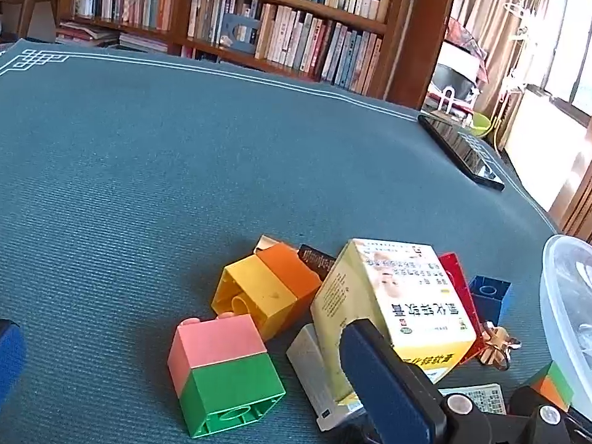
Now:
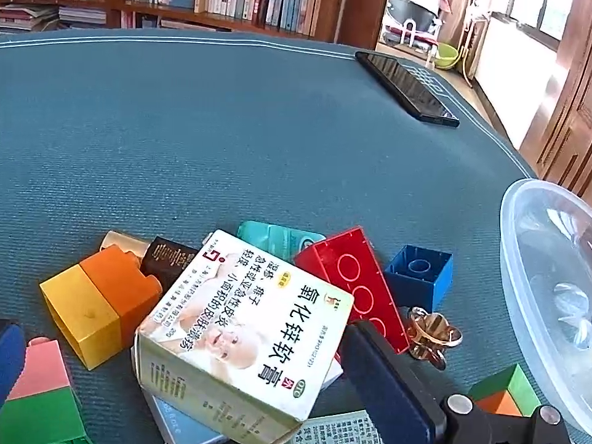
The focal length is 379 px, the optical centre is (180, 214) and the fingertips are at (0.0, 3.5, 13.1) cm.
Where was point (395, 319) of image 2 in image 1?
[477, 326]
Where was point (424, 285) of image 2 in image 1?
[495, 302]
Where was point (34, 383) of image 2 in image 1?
[232, 350]
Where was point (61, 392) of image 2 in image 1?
[261, 357]
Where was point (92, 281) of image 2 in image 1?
[270, 269]
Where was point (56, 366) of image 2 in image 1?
[252, 335]
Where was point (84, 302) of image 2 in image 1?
[268, 285]
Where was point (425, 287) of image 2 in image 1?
[495, 304]
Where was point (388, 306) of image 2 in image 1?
[472, 314]
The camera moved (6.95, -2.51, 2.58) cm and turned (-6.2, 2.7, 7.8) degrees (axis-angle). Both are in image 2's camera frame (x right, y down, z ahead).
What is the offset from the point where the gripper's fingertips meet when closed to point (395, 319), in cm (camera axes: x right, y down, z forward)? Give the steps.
Match in image 1: (477, 326)
Lens distortion: too large to triangulate
Depth by eye ≈ 14.7 cm
Right of the camera ≈ 9.7 cm
Down from the camera ≈ 4.8 cm
Offset = (right, down, depth) - fingertips = (9.7, 4.8, 14.7) - (0.0, 3.5, 13.1) = (9.7, 1.3, 1.6) cm
Is that point where the fingertips would close? no
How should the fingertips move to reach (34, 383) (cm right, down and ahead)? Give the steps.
Match in image 1: (232, 350)
Lens distortion: too large to triangulate
Depth by eye ≈ 11.4 cm
Right of the camera ≈ -5.0 cm
Down from the camera ≈ 5.8 cm
Offset = (right, down, depth) - fingertips = (-5.0, 5.8, 11.4) - (0.0, 3.5, 13.1) = (-5.0, 2.3, -1.7) cm
Is that point where the fingertips would close? no
